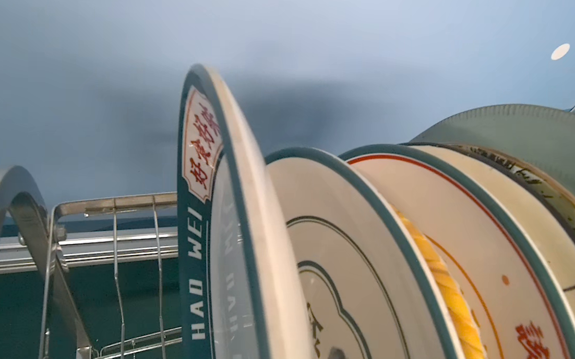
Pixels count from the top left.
**Question:** pixel (x=256, y=280) or pixel (x=282, y=87) nearer to camera
Reply in plain English.
**Answer:** Between pixel (x=256, y=280) and pixel (x=282, y=87), the lens is nearest to pixel (x=256, y=280).

**Question:** Please report the distance between the lens and pixel (x=441, y=207). In millimeters, please. Reply in plain English.
**Answer:** By my estimate, pixel (x=441, y=207) is 150 millimeters from the camera.

**Question:** what's the real distance pixel (x=256, y=280) to pixel (x=282, y=87)
In millimeters, please. Reply in plain English.
**Answer:** The segment joining pixel (x=256, y=280) and pixel (x=282, y=87) has a length of 323 millimeters.

**Question:** What is the Euclidean distance between pixel (x=237, y=37) and pixel (x=179, y=231) in millimeters? Reply in plain English.
**Answer:** As the crow flies, pixel (x=237, y=37) to pixel (x=179, y=231) is 193 millimeters.

**Question:** what is distance between pixel (x=45, y=90) and pixel (x=441, y=207)
In millimeters, please. Reply in plain English.
**Answer:** The segment joining pixel (x=45, y=90) and pixel (x=441, y=207) has a length of 339 millimeters.

**Question:** What's the distance from my viewpoint to pixel (x=237, y=37) in millimeters? Reply in plain English.
**Answer:** The picture puts pixel (x=237, y=37) at a depth of 320 millimeters.

**Question:** Is pixel (x=179, y=231) nearer the camera than pixel (x=45, y=90), or is it the reverse? Reply in plain English.
**Answer:** Between pixel (x=179, y=231) and pixel (x=45, y=90), the one more in the foreground is pixel (x=179, y=231).

**Question:** What's the distance from my viewpoint to pixel (x=31, y=33) in millimeters? Reply in plain English.
**Answer:** Along the camera's viewing axis, pixel (x=31, y=33) is 278 millimeters out.

